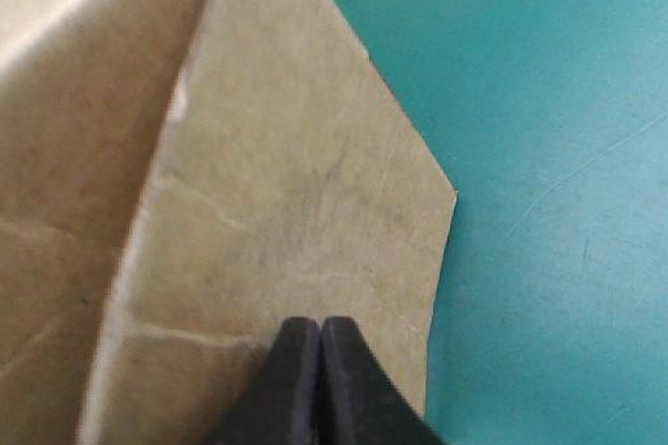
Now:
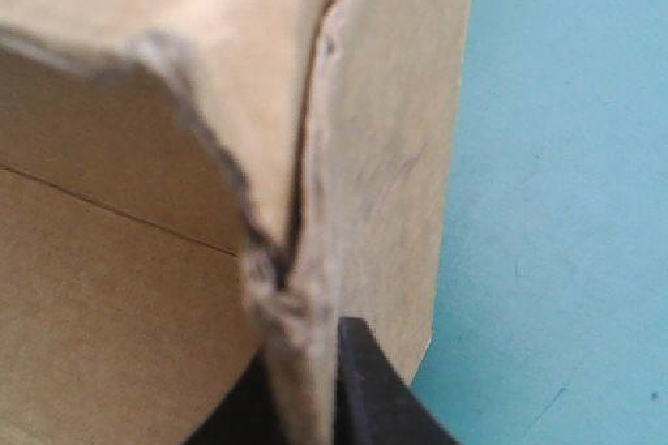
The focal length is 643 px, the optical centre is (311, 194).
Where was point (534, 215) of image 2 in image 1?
[620, 189]
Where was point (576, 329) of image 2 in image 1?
[656, 332]
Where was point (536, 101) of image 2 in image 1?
[642, 50]
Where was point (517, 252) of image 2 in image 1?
[592, 231]
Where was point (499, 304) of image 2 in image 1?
[560, 290]
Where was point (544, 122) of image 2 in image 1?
[649, 76]
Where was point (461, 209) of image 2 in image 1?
[529, 175]
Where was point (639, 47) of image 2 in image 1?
out of view
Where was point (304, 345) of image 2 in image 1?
moved
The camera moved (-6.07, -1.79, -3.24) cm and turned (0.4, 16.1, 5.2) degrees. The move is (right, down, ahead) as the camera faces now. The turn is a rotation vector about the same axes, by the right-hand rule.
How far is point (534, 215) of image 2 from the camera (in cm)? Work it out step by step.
Match in image 1: (620, 189)
Lens distortion: small
Corrected for the turn = (620, 189) rotated by (-0.4, -16.1, -5.2) degrees = (418, 176)
Shift in x = 418 - 534 = -116 px
Pixels from centre = 418 - 311 = 107 px
Depth = (focal length * move right - pixels from centre * move ahead) / shift = (643 * (-6.07) - 107 * (-3.24)) / (-116) = (-3903.01 - (-346.68)) / (-116) = -3556.33 / (-116) = 30.7 cm
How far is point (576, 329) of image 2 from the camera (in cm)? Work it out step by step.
Match in image 1: (656, 332)
Lens distortion: small
Corrected for the turn = (656, 332) rotated by (-0.4, -16.1, -5.2) degrees = (459, 302)
Shift in x = 459 - 576 = -117 px
Pixels from centre = 459 - 311 = 148 px
Depth = (focal length * move right - pixels from centre * move ahead) / shift = (643 * (-6.07) - 148 * (-3.24)) / (-117) = (-3903.01 - (-479.52)) / (-117) = -3423.49 / (-117) = 29.3 cm
